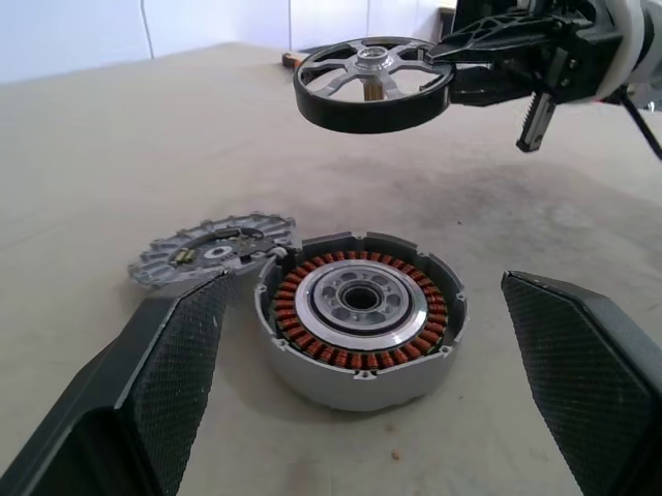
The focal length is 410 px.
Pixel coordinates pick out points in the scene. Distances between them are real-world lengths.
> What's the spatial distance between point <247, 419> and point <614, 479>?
12.3 cm
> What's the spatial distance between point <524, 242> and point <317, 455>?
18.3 cm
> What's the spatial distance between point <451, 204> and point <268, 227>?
14.0 cm
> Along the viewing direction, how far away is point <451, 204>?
28.9 cm
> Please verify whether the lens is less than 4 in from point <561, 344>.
yes
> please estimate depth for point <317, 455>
14.4 cm
